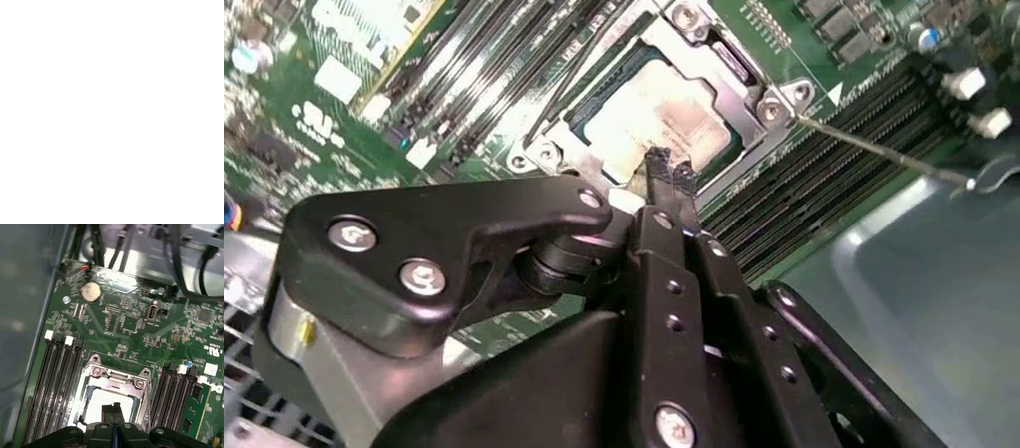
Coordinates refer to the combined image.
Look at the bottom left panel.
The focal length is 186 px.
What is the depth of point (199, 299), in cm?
18.7
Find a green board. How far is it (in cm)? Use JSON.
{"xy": [130, 327], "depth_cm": 19.7}
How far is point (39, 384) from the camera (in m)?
0.194
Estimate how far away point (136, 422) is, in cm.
19.4
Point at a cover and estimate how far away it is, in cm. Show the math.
Pixel: (116, 382)
Endpoints: (76, 391), (150, 392)
Apparent span = √((150 − 76)² + (392 − 391)²) = 74 px
Real span ≈ 7.8 cm
Depth = focal length × real span / apparent span = 186 × 7.8 / 74 = 19.6 cm
